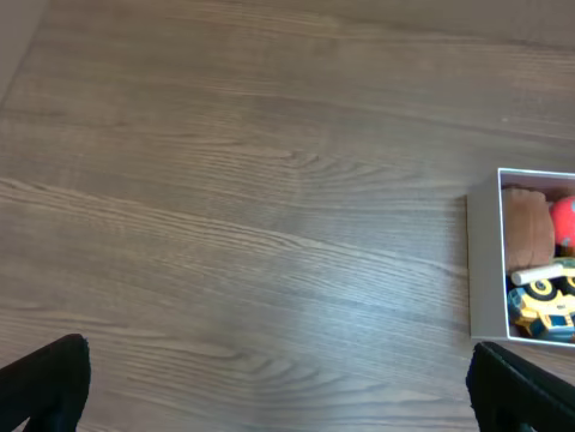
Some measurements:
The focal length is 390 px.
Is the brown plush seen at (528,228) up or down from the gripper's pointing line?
Down
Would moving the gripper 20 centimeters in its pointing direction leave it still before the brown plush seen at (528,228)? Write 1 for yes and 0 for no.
1
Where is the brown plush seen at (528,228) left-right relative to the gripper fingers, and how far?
Right: 28.1 centimeters
